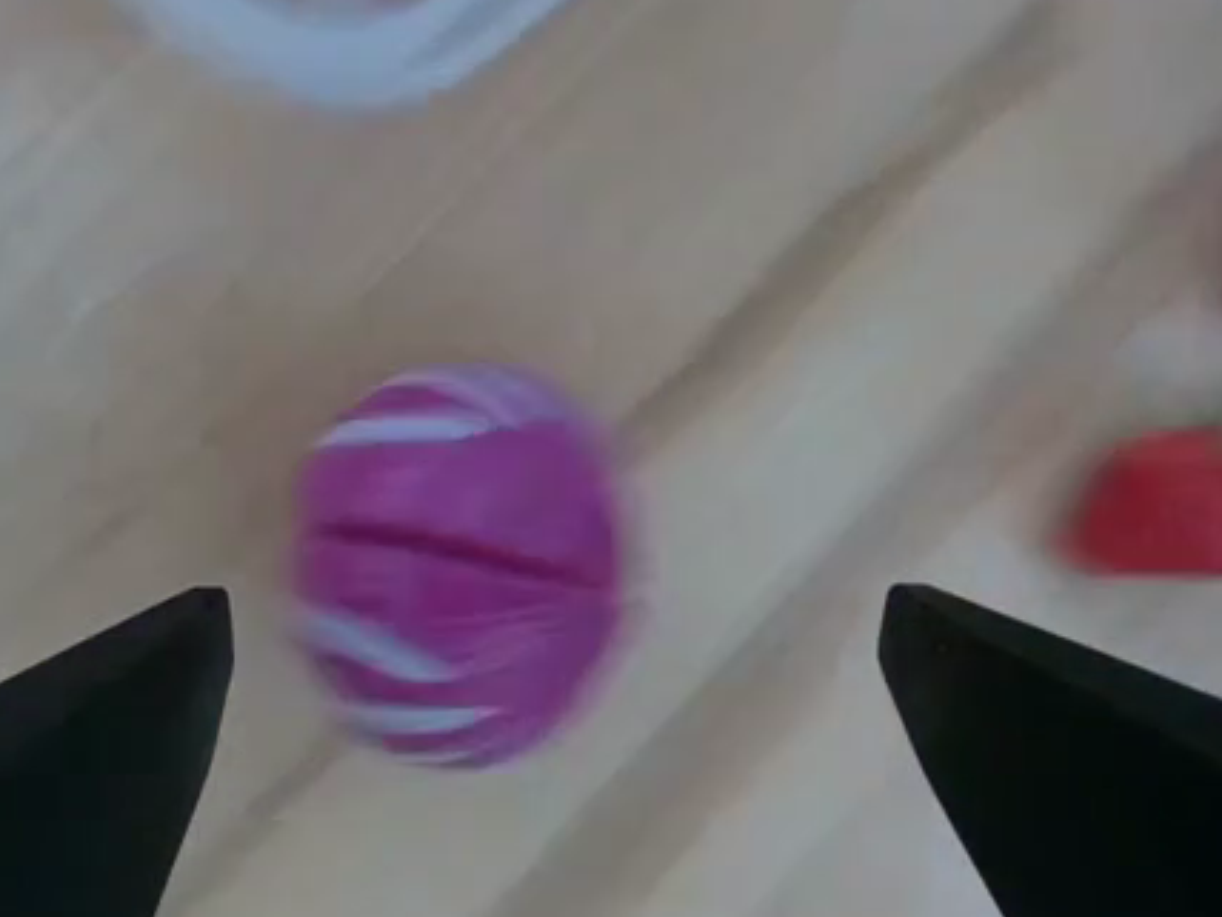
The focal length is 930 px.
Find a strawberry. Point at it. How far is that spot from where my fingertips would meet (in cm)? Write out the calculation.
Where the fingertips would meet: at (567, 635), depth ≈ 11.0 cm
Strawberry: at (1180, 512), depth ≈ 17.3 cm
Forward = object depth - fingertip depth = 17.3 - 11.0 = 6.3 cm
Right of the fingertips ≈ 12.2 cm
Down from the fingertips ≈ -1.2 cm
Distance = sqrt(forward^2 + right^2 + down^2) = sqrt(6.3^2 + 12.2^2 + (-1.2)^2) = 13.8 cm
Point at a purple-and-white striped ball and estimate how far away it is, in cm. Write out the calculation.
Position in the image: (458, 538)
Edges: (459, 367), (459, 767)
Size in pixels = 767 - 367 = 400 px
Physical size ≈ 5.0 cm
Depth = focal length * physical size / size in pixels = 930 * 5.0 / 400 = 11.6 cm
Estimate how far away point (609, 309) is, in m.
0.16
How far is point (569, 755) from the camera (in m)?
0.17
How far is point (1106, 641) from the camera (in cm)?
20.5
